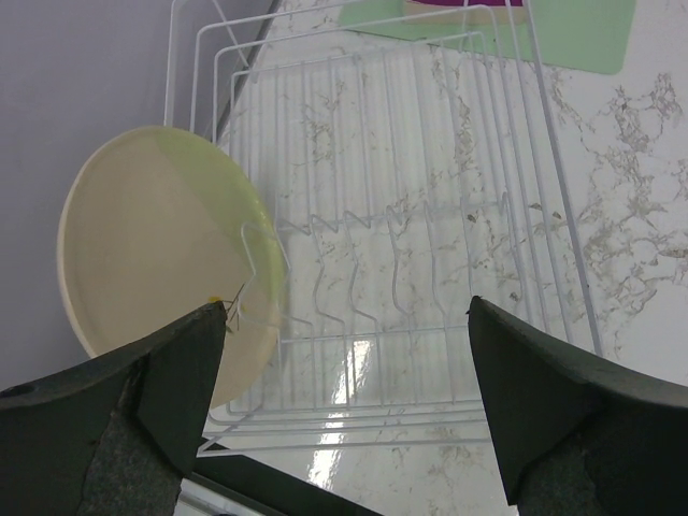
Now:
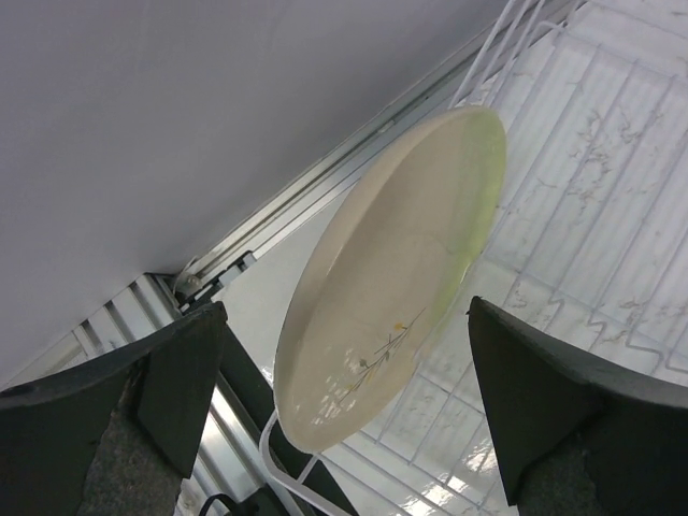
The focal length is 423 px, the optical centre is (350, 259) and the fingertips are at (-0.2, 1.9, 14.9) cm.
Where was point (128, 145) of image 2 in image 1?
out of view
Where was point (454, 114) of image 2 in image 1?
[120, 135]
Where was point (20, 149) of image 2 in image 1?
out of view
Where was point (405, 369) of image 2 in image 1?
[266, 339]
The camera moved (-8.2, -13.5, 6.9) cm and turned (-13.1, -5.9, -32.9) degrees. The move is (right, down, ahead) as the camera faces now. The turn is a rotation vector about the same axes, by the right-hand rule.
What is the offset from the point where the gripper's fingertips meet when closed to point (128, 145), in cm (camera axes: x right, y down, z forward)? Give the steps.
Match in image 1: out of view, so can't triangulate
Depth ~ 23.7 cm
Right of the camera ~ -12.6 cm
Down from the camera ~ -6.5 cm
From the fingertips = (right, down, depth) - fingertips = (-12.6, -6.5, 23.7) - (-0.2, 1.9, 14.9) = (-12.4, -8.4, 8.8) cm
Would closing now pinch that exact spot? no
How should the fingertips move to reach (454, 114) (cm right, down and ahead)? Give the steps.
Match in image 1: (120, 135)
Lens distortion: small
Corrected for the turn = (120, 135) rotated by (13.1, 5.9, 32.9) degrees = (285, -75)
Shift in y = -75 - 114 = -189 px
Pixels from centre = -75 - 259 = -334 px
Depth = (focal length * move down - pixels from centre * move ahead) / shift = (423 * (-13.5) - (-334) * 6.9) / (-189) = (-5710.5 - (-2304.6)) / (-189) = -3405.9 / (-189) = 18.0 cm
Right of the camera = (x - centre x) * depth / focal length = (454 - 350) * 18.0 / 423 = 4.4 cm
Down from the camera = (y - centre y) * depth / focal length = (114 - 259) * 18.0 / 423 = -6.2 cm
From the fingertips = (right, down, depth) - fingertips = (4.4, -6.2, 18.0) - (-0.2, 1.9, 14.9) = (4.6, -8.1, 3.1) cm
Would closing now pinch that exact spot? no
